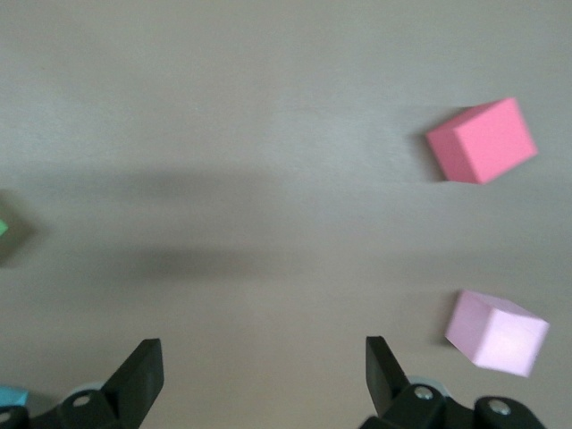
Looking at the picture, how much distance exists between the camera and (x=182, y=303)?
1.267 ft

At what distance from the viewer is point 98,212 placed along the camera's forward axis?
366 mm

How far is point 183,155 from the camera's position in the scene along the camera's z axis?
1.191 ft

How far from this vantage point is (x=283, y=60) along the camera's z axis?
0.355m

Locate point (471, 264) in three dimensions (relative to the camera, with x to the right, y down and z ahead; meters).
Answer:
(0.213, 0.057, 0.400)

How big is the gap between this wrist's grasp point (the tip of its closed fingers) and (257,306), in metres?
0.233

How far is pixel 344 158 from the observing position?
0.373 meters

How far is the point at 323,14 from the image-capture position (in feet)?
1.151

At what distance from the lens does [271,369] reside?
1.326 ft

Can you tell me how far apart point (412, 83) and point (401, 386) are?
334 millimetres

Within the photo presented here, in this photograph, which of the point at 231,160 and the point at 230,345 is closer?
the point at 231,160

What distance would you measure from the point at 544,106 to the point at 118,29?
45.9 cm

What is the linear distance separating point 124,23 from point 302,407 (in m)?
0.465

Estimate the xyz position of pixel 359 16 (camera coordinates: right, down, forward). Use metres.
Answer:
(0.074, -0.205, 0.353)

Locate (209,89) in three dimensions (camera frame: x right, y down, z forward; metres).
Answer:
(-0.081, -0.130, 0.355)

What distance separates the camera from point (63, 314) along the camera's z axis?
0.381 metres

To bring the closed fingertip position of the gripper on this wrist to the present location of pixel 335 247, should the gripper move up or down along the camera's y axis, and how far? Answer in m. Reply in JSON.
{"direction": "up", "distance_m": 0.025}

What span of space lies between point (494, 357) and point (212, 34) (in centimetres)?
43.9

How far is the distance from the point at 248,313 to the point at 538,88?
0.405 m

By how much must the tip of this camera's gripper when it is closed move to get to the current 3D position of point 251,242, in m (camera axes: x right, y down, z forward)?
(-0.029, -0.030, 0.217)

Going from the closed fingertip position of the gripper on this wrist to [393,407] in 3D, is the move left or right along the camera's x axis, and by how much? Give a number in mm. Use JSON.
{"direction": "right", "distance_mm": 41}

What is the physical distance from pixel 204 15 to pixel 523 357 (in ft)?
1.570

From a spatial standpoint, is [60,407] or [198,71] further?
[198,71]

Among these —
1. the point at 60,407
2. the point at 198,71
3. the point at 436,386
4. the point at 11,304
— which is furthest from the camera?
the point at 436,386

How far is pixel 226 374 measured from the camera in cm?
40.2

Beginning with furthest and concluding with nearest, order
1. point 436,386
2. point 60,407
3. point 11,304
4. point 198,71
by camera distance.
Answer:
point 436,386
point 11,304
point 198,71
point 60,407

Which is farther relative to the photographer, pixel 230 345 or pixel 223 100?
pixel 230 345
